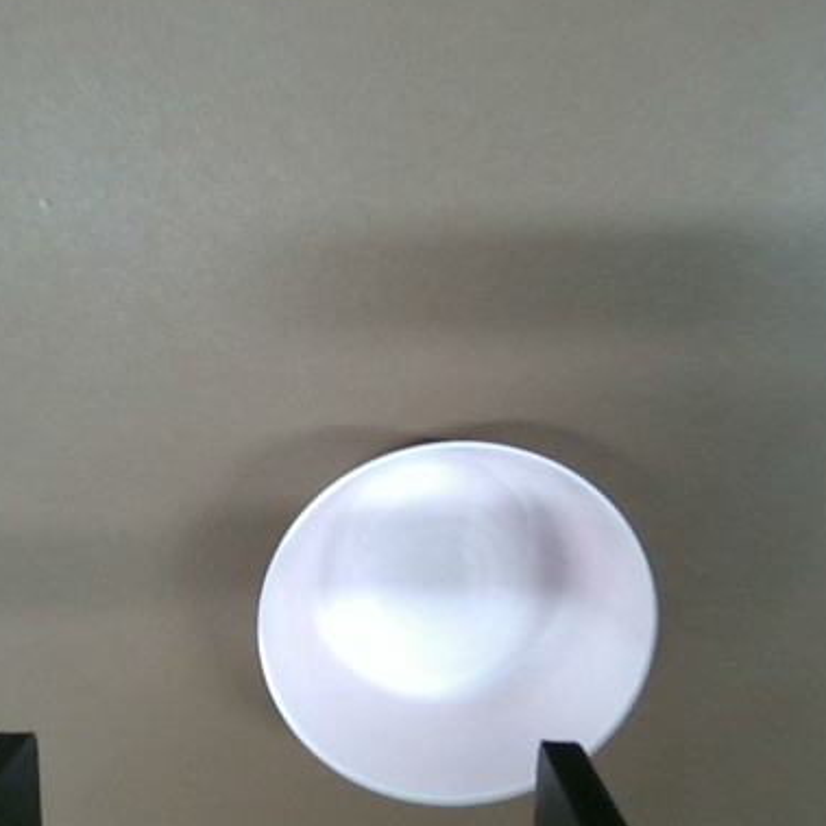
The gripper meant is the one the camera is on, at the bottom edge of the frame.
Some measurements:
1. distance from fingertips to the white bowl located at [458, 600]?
142 millimetres
